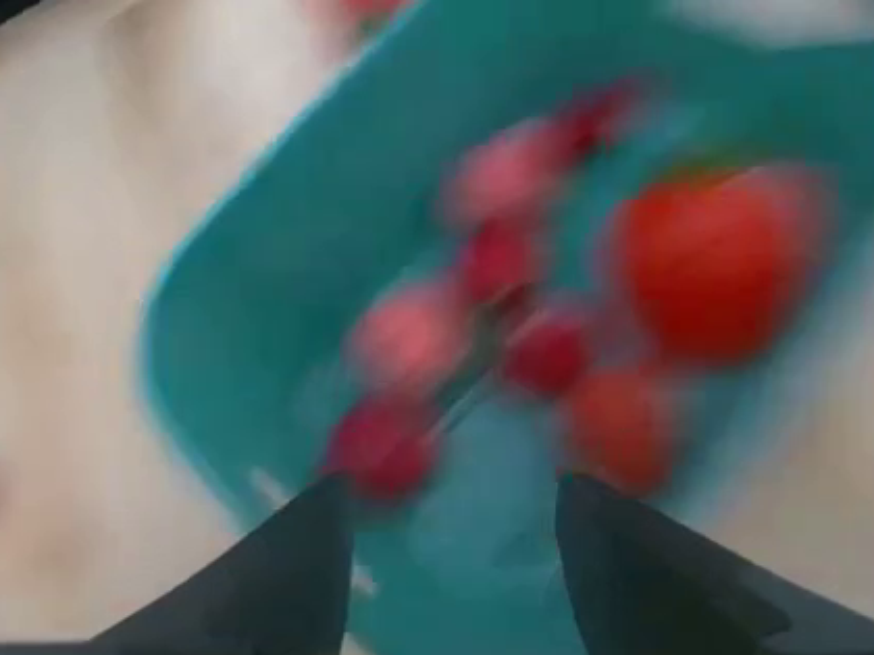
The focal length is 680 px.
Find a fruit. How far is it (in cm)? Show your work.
Position in the image: (718, 229)
Endpoints: (617, 281), (813, 256)
Span in pixels = √((813 − 617)² + (281 − 256)²) = 198 px
Physical span ≈ 4.1 cm
Distance = focal length × physical span ÷ span in pixels = 680 × 4.1 ÷ 198 = 14.1 cm
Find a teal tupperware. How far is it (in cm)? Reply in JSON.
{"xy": [325, 229], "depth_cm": 15.9}
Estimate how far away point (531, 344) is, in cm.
16.3
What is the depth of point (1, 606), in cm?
19.2
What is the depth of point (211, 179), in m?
0.24
